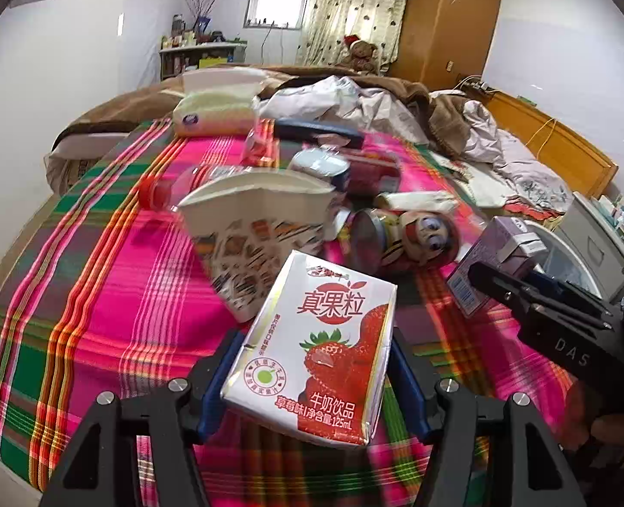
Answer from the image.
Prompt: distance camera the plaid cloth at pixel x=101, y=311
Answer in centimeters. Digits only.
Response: 13.8

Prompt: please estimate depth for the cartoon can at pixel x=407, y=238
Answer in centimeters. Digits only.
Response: 17.8

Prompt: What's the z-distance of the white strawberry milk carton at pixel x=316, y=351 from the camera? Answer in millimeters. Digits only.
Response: 88

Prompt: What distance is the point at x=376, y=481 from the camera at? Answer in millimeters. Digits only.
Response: 95

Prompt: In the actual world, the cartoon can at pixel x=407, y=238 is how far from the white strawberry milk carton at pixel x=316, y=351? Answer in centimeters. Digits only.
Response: 12.0

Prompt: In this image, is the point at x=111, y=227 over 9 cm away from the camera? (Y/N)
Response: Y

